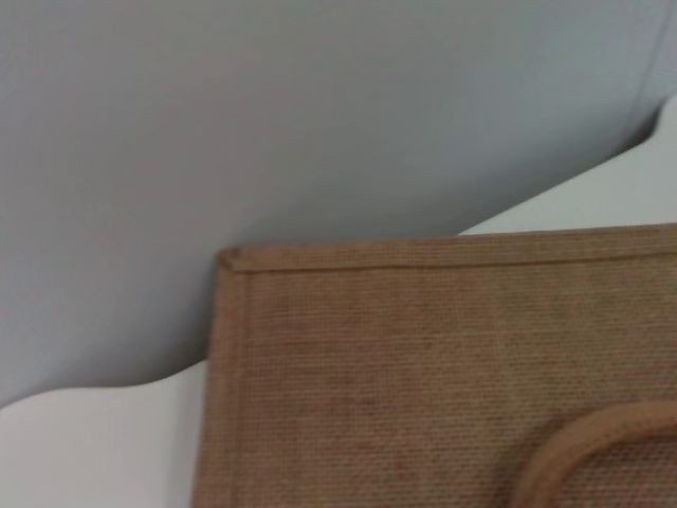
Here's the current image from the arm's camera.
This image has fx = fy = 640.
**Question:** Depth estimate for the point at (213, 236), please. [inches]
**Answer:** 10.4 in

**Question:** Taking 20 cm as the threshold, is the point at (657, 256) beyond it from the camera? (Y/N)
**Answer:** Y

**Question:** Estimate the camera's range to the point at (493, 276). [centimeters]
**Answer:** 26.8 cm

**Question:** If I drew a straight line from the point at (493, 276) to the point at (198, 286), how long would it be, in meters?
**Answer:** 0.125 m

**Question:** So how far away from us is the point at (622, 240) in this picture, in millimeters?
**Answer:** 274 mm

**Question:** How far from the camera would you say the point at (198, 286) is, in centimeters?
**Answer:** 27.8 cm

